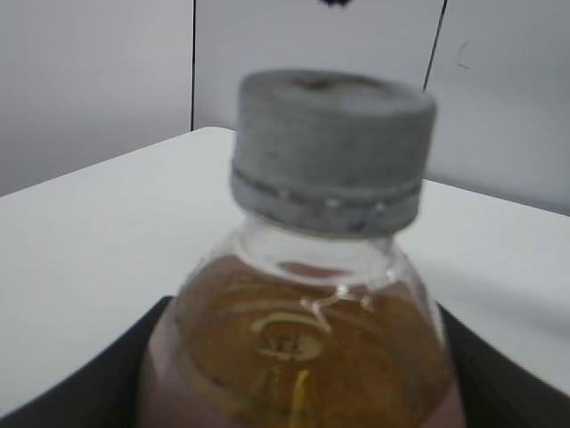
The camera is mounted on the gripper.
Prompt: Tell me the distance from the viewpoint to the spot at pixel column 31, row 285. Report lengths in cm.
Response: Around 33.6 centimeters.

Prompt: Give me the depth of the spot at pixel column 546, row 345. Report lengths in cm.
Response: The spot at pixel column 546, row 345 sits about 34.4 centimeters away.

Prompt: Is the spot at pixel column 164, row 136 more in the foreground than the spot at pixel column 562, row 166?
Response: no

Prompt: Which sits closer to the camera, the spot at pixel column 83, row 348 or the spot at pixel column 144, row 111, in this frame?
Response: The nearer one is the spot at pixel column 83, row 348.

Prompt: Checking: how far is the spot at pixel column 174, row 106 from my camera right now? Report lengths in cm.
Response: Around 79.7 centimeters.

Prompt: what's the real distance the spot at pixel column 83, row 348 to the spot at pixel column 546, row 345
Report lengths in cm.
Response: ~34.0 centimeters

